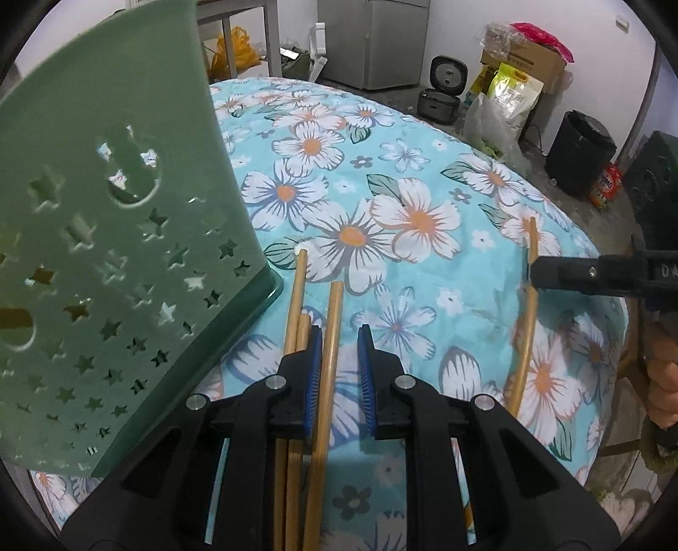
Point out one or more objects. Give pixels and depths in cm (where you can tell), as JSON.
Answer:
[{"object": "black bin", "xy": [581, 153]}, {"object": "rice cooker", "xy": [440, 93], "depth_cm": 126.6}, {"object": "green star-punched utensil holder", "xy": [118, 254], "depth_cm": 5.5}, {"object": "fridge", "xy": [373, 38]}, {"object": "floral tablecloth", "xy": [403, 178], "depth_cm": 18.7}]

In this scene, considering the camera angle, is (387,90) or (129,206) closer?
(129,206)

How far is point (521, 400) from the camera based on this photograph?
0.098m

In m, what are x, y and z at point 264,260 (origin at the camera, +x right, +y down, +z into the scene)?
(-0.037, -0.005, 0.124)

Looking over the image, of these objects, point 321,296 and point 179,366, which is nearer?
point 179,366

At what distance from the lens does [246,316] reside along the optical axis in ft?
0.408

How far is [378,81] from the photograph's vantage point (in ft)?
4.921

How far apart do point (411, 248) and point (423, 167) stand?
0.088m

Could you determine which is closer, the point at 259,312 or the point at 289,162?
the point at 259,312

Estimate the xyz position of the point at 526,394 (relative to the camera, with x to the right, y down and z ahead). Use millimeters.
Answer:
(101, 68, 102)

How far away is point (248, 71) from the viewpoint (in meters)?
1.095

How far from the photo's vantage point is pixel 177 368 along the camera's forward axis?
0.318ft

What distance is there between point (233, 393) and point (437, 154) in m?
0.238

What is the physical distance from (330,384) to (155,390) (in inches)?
3.30

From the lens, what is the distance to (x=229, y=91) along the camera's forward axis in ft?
0.991

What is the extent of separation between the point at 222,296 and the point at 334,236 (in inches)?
3.06

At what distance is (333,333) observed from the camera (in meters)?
0.120

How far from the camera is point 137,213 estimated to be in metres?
0.055
